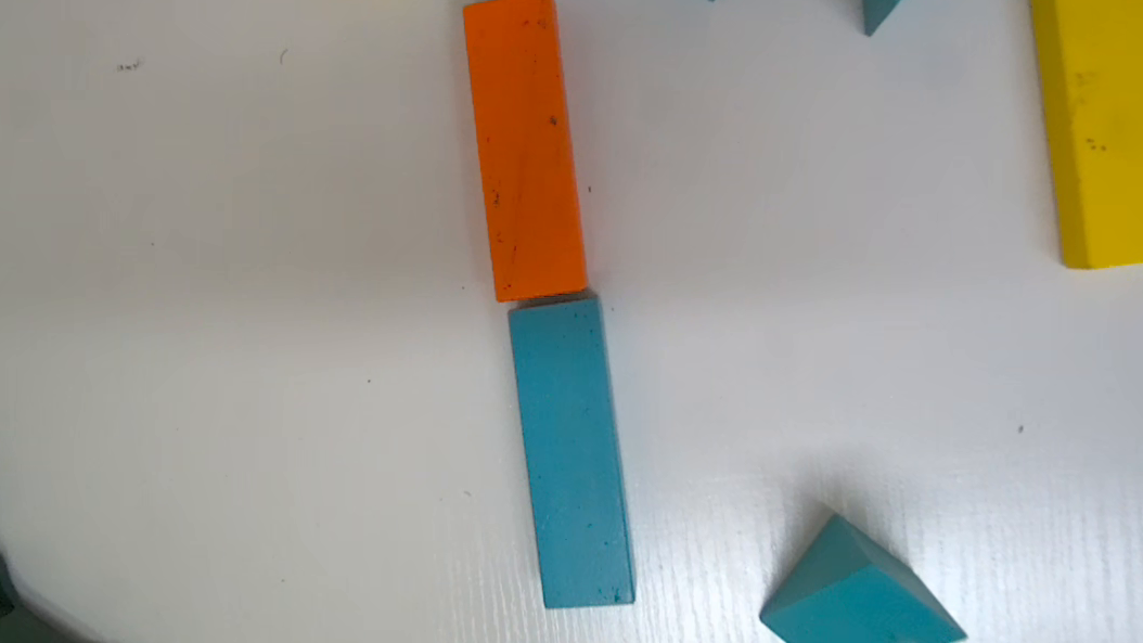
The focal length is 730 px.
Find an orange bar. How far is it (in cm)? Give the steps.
Pixel: (511, 29)
Edge pixels: (478, 151), (570, 140)
Size in the image = sqrt((570 - 478)**2 + (151 - 140)**2) = 93 px
Physical size ~ 2.9 cm
Distance from the camera = focal length * physical size / size in the image = 730 * 2.9 / 93 = 22.8 cm
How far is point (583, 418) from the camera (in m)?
0.225
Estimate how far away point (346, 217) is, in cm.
25.4
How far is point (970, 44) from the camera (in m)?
0.215
